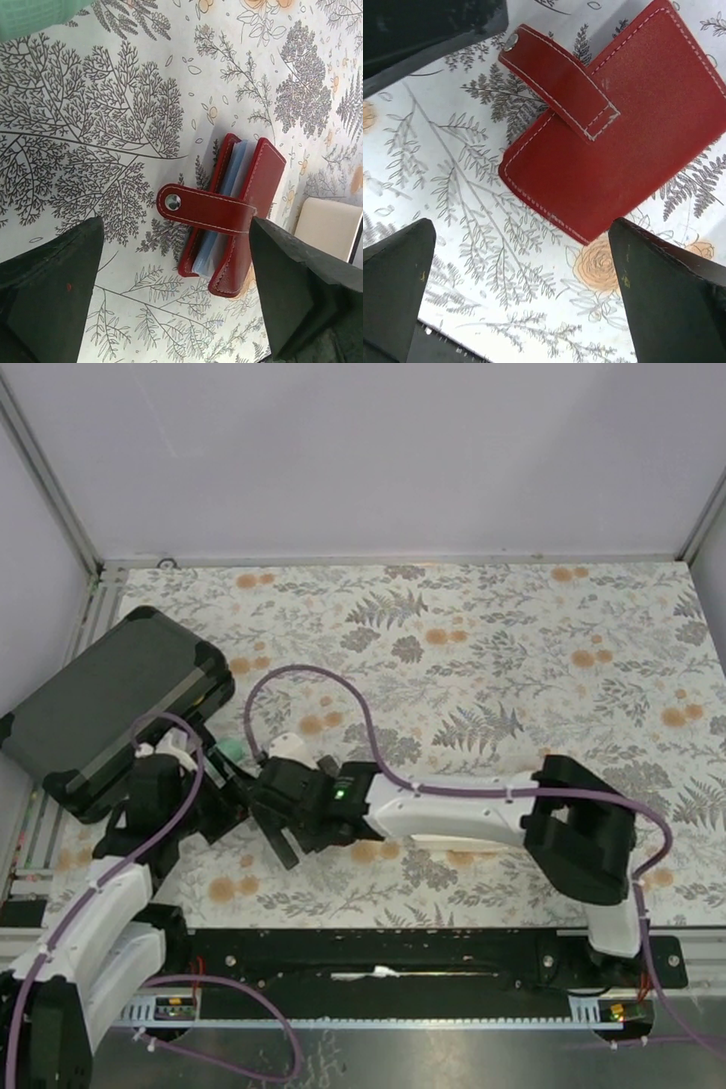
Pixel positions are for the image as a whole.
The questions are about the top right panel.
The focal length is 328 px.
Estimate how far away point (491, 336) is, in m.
0.230
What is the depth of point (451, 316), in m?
0.226
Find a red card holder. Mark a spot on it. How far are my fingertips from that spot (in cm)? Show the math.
Where the fingertips would meet: at (521, 225), depth ~ 14.9 cm
Red card holder: at (623, 128), depth ~ 15.1 cm
Ahead = object depth - fingertip depth = 15.1 - 14.9 = 0.2 cm
Right of the fingertips ~ 4.7 cm
Down from the fingertips ~ -4.4 cm
Distance = sqrt(ahead**2 + right**2 + down**2) = sqrt(0.2**2 + 4.7**2 + (-4.4)**2) = 6.4 cm
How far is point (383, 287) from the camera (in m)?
0.096
